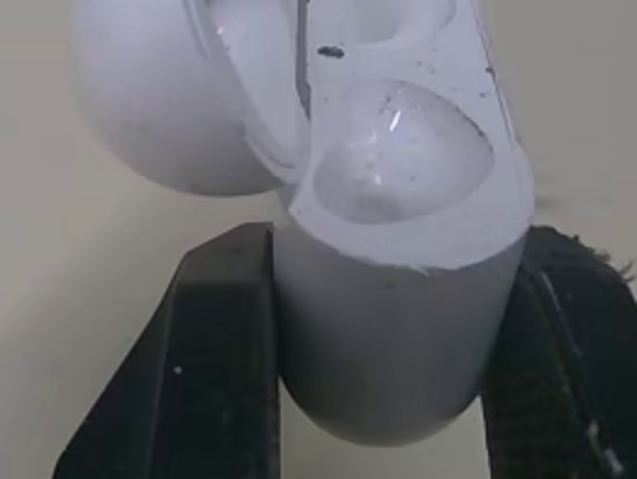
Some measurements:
closest to cam between point 113,465 and point 318,414? Answer in a sentence.
Answer: Point 113,465 is closer.
Find a white earbud case. Give the pixel, then the depth in cm.
Answer: 374,250, 7.2 cm
